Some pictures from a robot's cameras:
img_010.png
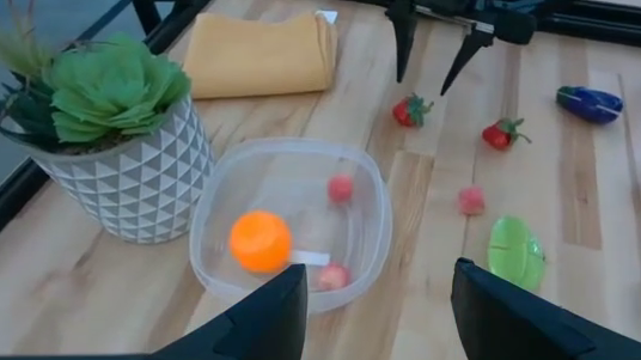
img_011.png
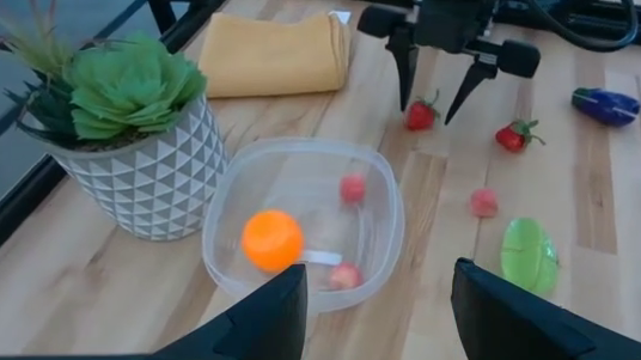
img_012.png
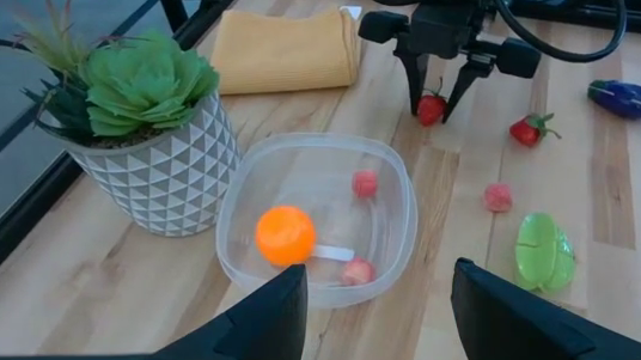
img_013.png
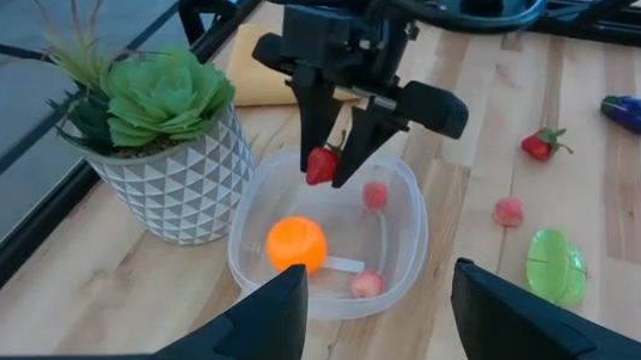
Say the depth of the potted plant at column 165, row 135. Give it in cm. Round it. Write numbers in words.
thirty-one centimetres
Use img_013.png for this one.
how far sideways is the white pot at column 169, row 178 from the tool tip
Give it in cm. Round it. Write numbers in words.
left fifteen centimetres
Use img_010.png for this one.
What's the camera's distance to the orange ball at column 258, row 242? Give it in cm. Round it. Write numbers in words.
thirty-three centimetres
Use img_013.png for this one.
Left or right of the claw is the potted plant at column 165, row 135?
left
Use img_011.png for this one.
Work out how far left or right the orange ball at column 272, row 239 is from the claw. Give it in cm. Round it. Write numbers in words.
left seven centimetres
